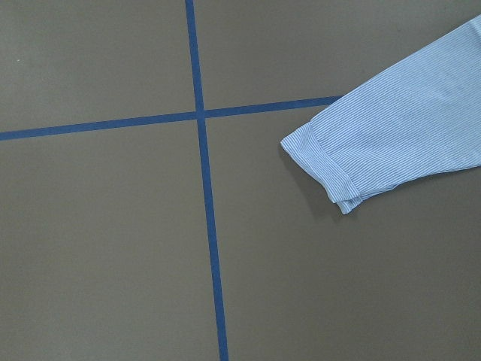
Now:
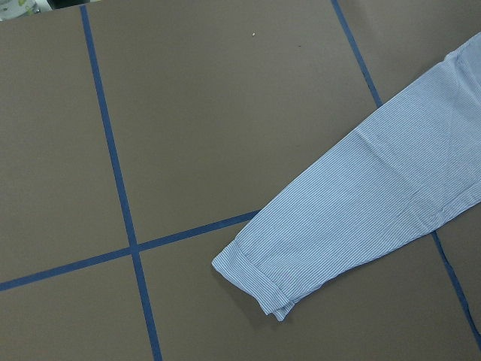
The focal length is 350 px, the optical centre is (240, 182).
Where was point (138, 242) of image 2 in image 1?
[205, 108]
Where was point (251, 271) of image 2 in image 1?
[322, 158]
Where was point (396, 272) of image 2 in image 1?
out of view
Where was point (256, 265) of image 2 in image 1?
[329, 152]
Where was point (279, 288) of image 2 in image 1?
[351, 179]
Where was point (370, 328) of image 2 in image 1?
[441, 240]
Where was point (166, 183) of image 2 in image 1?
[243, 49]
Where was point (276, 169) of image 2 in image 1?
[369, 53]
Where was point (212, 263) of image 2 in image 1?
[281, 142]
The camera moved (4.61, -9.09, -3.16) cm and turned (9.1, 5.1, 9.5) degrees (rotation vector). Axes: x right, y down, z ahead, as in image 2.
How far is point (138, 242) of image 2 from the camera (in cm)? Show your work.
Same point in image 1: (205, 108)
Lens distortion: small
Corrected for the turn = (205, 108) rotated by (-9.1, -5.1, -9.5) degrees = (167, 173)
Disparity in y = 173 - 242 = -69 px
Pixels from centre = 173 - 182 = -9 px
Depth = (focal length * move down - pixels from centre * move ahead) / disparity = (350 * (-9.09) - (-9) * (-3.16)) / (-69) = (-3181.5 - 28.44) / (-69) = -3209.94 / (-69) = 46.5 cm
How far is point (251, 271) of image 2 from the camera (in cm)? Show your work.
Same point in image 1: (322, 158)
Lens distortion: small
Corrected for the turn = (322, 158) rotated by (-9.1, -5.1, -9.5) degrees = (289, 203)
Disparity in y = 203 - 271 = -68 px
Pixels from centre = 203 - 182 = 21 px
Depth = (focal length * move down - pixels from centre * move ahead) / disparity = (350 * (-9.09) - 21 * (-3.16)) / (-68) = (-3181.5 - (-66.36)) / (-68) = -3115.14 / (-68) = 45.8 cm
